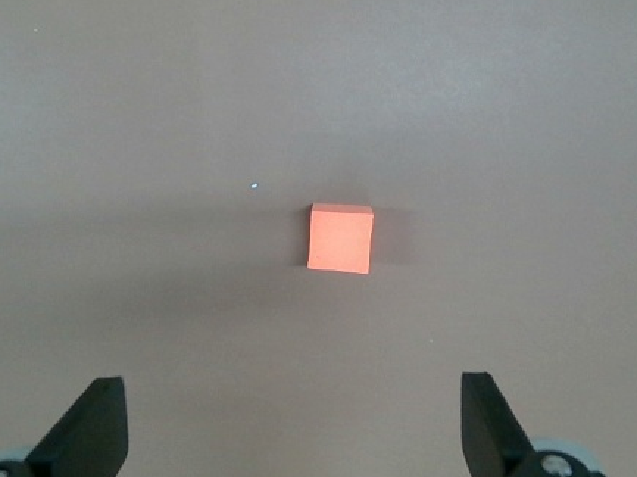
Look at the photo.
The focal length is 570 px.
> Looking at the picture, what's the actual width of the orange block near (x=339, y=248)?
~5.9 centimeters
> depth from camera for the orange block near (x=339, y=248)
~57.1 centimeters
